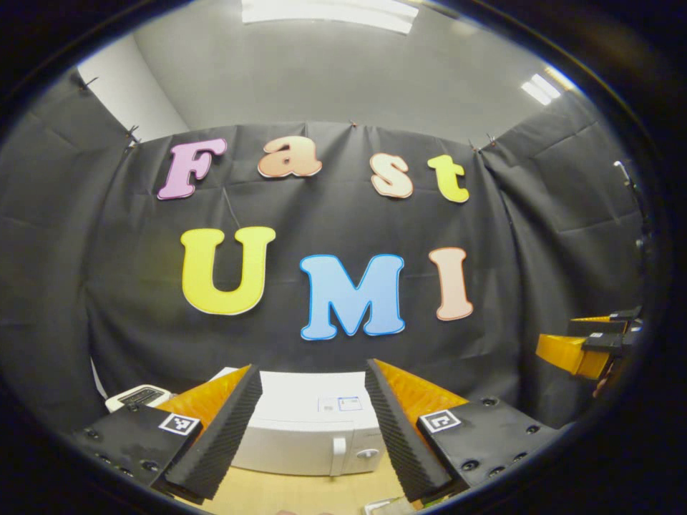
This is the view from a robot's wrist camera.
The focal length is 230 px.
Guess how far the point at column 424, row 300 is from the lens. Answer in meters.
0.81m
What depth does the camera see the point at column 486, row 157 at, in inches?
41in
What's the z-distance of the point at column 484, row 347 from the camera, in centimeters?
74cm
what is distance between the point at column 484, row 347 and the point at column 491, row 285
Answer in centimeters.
30cm
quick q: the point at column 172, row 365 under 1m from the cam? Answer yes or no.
yes
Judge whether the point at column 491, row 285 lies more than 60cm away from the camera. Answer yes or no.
yes
